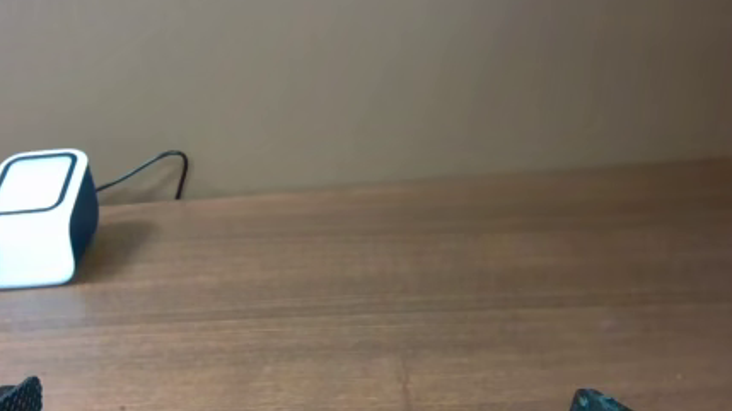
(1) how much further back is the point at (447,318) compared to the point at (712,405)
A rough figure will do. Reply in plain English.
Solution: Depth difference is 74 millimetres.
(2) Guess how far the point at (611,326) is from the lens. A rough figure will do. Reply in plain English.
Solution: I'd say 407 millimetres.
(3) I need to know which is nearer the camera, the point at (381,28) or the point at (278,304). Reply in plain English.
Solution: Looks like the point at (278,304).
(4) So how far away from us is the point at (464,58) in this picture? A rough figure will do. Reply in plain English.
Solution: That's 593 millimetres.
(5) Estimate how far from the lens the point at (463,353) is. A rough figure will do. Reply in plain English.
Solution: Roughly 380 millimetres.
